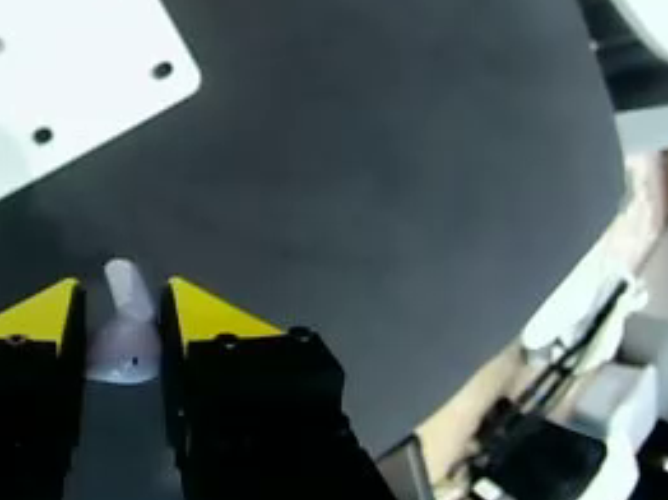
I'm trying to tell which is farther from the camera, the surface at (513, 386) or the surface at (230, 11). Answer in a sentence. Between the surface at (513, 386) and the surface at (230, 11), the more distant from the lens is the surface at (513, 386).
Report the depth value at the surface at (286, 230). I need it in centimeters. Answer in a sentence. From the lens, the surface at (286, 230) is about 35.4 centimeters away.
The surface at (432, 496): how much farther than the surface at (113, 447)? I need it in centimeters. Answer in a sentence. The difference in camera distance, the surface at (432, 496) minus the surface at (113, 447), is 76.4 centimeters.
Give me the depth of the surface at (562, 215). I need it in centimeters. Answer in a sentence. The camera sees the surface at (562, 215) at a depth of 47.8 centimeters.
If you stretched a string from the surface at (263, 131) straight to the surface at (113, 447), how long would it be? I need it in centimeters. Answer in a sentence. The distance from the surface at (263, 131) to the surface at (113, 447) is 23.5 centimeters.
